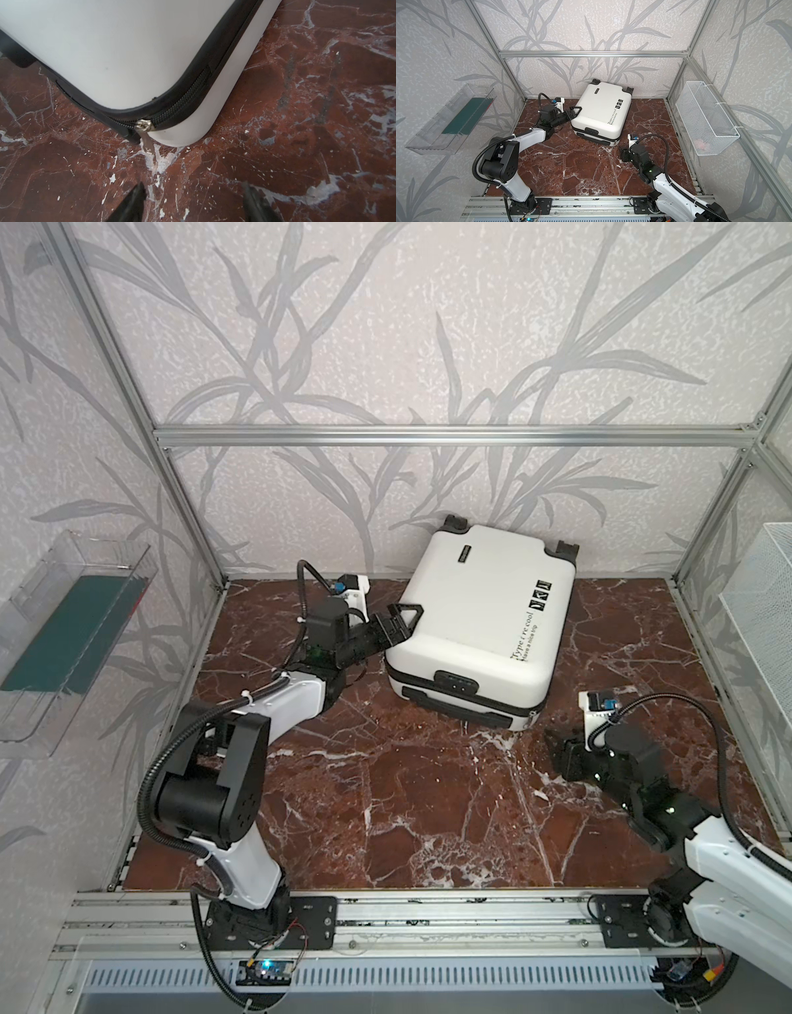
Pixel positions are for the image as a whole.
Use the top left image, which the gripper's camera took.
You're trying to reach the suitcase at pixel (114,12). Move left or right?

left

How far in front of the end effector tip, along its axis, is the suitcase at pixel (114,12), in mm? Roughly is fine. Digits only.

19

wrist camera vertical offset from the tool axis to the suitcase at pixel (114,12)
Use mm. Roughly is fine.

86 up

